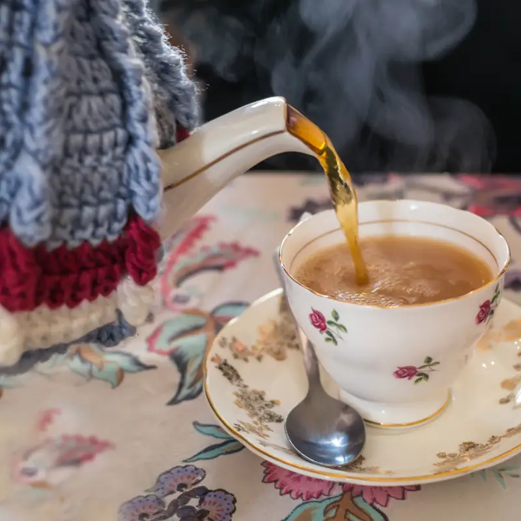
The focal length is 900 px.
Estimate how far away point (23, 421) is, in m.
0.346
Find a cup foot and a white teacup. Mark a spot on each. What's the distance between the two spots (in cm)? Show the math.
Cup foot: pixel (397, 411), depth ~ 33.3 cm
White teacup: pixel (403, 335), depth ~ 31.0 cm
Gap across the image ~ 3.0 cm
Depth gap = 33.3 - 31.0 = 2.3 cm
Straight-line distance = sqrt(gap across the image**2 + depth gap**2) = sqrt(3.0**2 + 2.3**2) = 3.8 cm
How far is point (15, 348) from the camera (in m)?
0.270
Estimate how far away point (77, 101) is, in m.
0.261
